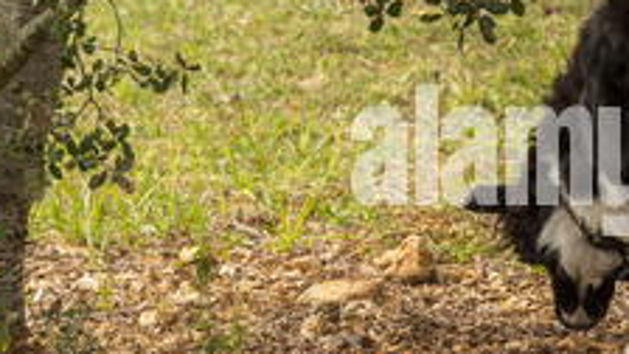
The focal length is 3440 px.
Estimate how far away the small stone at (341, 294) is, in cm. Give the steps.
Edges: (302, 294), (378, 291)
Physical span ≈ 27.9 cm
Span in pixels = √((378 − 302)² + (294 − 291)²) = 76 px
Distance = focal length × physical span / span in pixels = 3440 × 27.9 / 76 = 1262.8 cm
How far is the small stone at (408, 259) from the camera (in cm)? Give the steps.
Edges: (379, 261), (436, 261)
Physical span ≈ 21.6 cm
Span in pixels = 436 − 379 = 57 px
Distance = focal length × physical span / span in pixels = 3440 × 21.6 / 57 = 1303.6 cm
